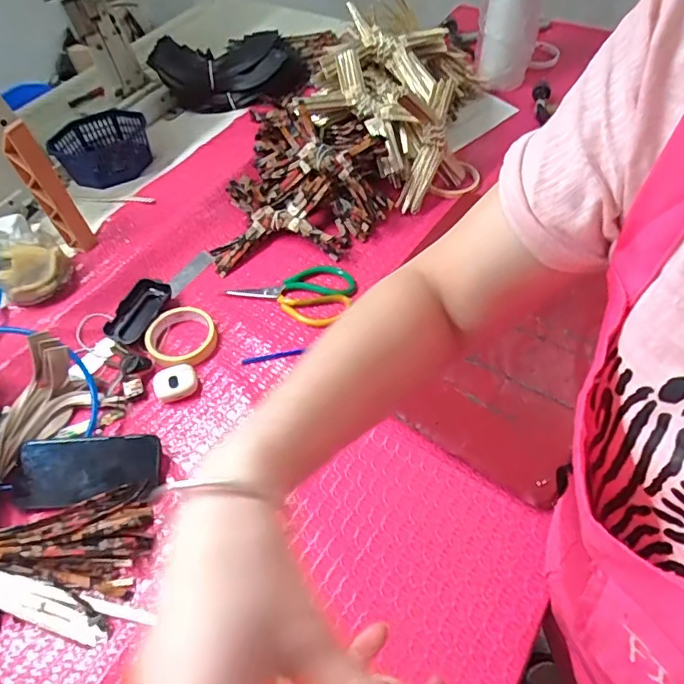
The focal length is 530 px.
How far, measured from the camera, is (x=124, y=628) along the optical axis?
0.517m

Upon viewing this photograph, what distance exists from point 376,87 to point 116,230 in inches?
18.05

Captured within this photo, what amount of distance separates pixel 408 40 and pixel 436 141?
16.0 cm

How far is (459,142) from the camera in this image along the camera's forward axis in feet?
3.032

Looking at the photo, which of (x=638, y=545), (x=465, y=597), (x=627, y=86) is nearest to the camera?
(x=627, y=86)

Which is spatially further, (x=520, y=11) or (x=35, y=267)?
(x=520, y=11)

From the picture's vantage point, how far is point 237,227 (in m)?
0.833

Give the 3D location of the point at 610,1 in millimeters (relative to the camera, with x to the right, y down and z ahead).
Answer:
(783, -994, 1540)

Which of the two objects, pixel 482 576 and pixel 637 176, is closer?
pixel 637 176

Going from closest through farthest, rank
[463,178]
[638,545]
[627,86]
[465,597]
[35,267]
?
[627,86] < [638,545] < [465,597] < [35,267] < [463,178]

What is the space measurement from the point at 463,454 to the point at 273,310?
1.084ft

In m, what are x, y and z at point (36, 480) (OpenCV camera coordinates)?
(-0.347, 0.158, 0.598)

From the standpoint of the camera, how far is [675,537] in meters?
0.236

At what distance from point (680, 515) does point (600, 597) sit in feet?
0.244

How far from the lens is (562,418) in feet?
1.953

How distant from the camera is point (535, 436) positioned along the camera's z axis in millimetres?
590

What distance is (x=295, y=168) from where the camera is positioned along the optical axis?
79.8 centimetres

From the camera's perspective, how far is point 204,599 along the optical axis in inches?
6.73

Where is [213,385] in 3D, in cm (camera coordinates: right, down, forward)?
(-16.6, 5.6, 68.5)

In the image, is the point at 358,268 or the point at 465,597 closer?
the point at 465,597

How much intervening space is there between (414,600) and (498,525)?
4.58 inches

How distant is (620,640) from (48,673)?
509 millimetres

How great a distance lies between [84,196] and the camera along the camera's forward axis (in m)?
0.880
